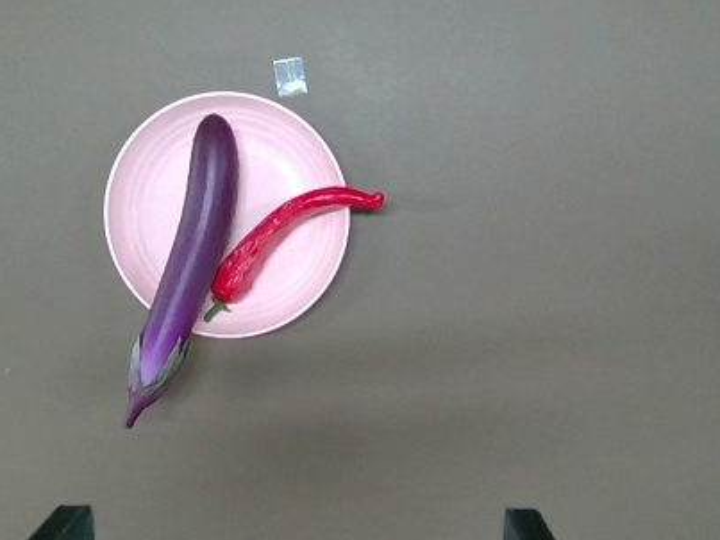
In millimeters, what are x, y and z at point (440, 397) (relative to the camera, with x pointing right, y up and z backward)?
(68, -109, -595)

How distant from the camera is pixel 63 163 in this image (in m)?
0.567

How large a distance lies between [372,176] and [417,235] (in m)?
0.061

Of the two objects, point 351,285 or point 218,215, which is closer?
point 218,215

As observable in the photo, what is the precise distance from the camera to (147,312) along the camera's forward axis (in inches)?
22.93

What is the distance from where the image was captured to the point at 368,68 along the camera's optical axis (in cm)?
56.1

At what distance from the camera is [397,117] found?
566 mm

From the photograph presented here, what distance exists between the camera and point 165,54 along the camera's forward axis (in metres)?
0.557

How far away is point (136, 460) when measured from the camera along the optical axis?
0.598m

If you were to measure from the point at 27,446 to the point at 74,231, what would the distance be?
19.3cm

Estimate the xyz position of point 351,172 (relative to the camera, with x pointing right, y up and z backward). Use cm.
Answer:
(-0.7, 8.1, -57.2)

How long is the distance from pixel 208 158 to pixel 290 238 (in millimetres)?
93

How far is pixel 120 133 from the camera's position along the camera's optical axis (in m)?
0.564

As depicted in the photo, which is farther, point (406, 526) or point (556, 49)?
point (406, 526)

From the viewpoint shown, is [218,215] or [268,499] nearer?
[218,215]

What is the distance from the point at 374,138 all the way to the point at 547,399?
26.6 cm

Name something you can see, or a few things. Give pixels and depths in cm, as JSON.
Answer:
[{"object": "red chili", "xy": [286, 226], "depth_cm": 55.2}, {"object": "pink plate", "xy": [302, 160], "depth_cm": 56.0}, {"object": "purple eggplant", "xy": [183, 272], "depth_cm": 52.8}]

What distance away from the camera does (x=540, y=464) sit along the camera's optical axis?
603mm
